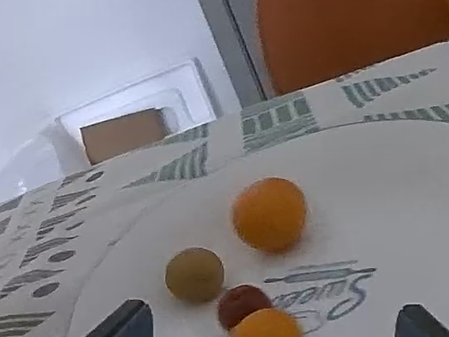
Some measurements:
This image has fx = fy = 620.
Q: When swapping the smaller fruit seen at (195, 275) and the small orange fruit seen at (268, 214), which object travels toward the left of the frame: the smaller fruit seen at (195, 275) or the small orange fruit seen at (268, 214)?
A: The small orange fruit
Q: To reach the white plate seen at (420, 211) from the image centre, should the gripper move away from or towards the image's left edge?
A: Away from
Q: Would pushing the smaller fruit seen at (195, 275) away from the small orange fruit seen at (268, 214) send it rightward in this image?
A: No
